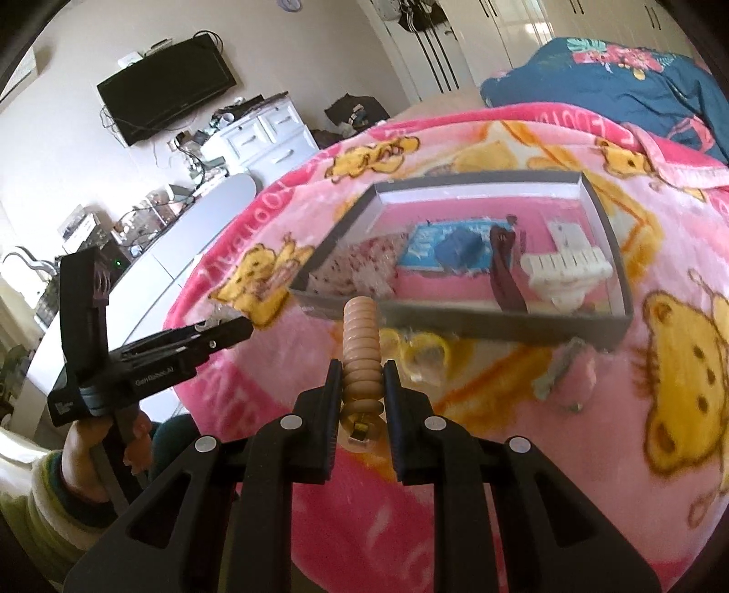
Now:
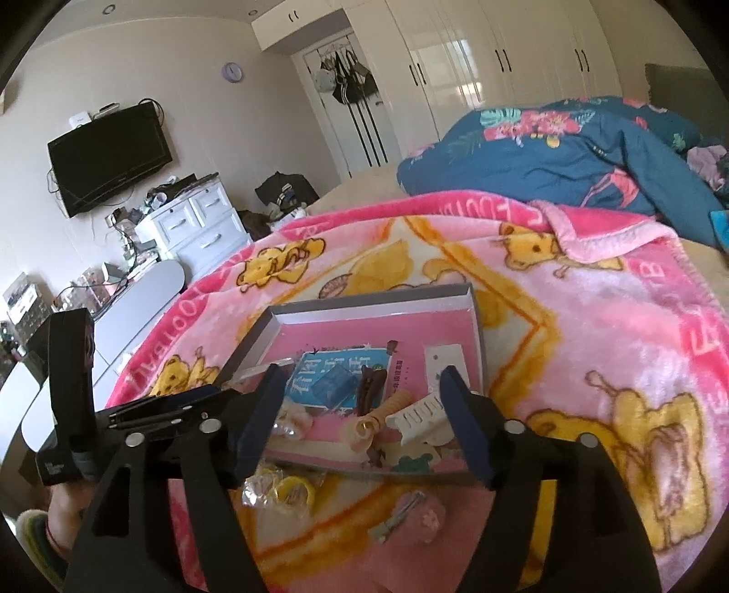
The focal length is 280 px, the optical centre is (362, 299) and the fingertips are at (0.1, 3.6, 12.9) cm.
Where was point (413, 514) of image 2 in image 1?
[576, 361]
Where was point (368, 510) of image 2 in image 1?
[510, 374]
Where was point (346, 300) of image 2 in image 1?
[459, 177]
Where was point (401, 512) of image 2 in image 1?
[562, 360]
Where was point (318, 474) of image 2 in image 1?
[450, 333]
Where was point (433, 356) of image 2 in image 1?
[558, 227]
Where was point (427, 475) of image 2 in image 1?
[585, 321]
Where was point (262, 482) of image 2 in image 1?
[384, 346]
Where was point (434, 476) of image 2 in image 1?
[590, 323]
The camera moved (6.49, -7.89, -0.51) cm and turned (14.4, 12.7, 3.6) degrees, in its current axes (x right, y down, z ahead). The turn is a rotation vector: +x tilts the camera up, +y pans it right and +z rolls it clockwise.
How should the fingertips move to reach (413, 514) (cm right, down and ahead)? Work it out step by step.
Match in image 1: (576, 361)
Lens distortion: too large to triangulate
Estimated depth ≈ 14.3 cm
Right of the camera ≈ 3.4 cm
Down from the camera ≈ 14.2 cm
From the fingertips = (right, down, depth) - fingertips = (3.4, 14.2, 14.3) - (0.1, 3.6, 12.9) = (3.3, 10.6, 1.4) cm
Between the fingers? no
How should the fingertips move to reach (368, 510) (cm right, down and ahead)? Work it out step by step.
Match in image 1: (510, 374)
Lens distortion: too large to triangulate
Estimated depth ≈ 17.8 cm
Right of the camera ≈ 0.5 cm
Down from the camera ≈ 16.9 cm
From the fingertips = (right, down, depth) - fingertips = (0.5, 16.9, 17.8) - (0.1, 3.6, 12.9) = (0.4, 13.3, 4.9) cm
Between the fingers? no
